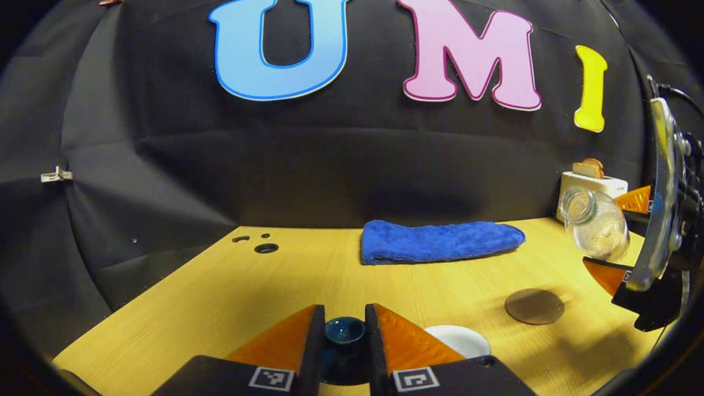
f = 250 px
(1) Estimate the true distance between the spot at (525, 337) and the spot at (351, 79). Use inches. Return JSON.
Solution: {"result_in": 22.3}
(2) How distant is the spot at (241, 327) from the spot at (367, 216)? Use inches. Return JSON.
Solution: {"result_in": 16.3}
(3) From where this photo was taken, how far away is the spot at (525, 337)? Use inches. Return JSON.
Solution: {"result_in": 8.0}
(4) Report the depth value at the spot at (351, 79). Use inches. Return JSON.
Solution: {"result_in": 17.9}
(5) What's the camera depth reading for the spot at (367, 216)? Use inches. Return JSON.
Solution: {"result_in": 24.0}
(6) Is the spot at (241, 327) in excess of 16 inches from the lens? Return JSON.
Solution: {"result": false}
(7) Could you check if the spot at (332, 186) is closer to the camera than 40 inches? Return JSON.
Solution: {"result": true}
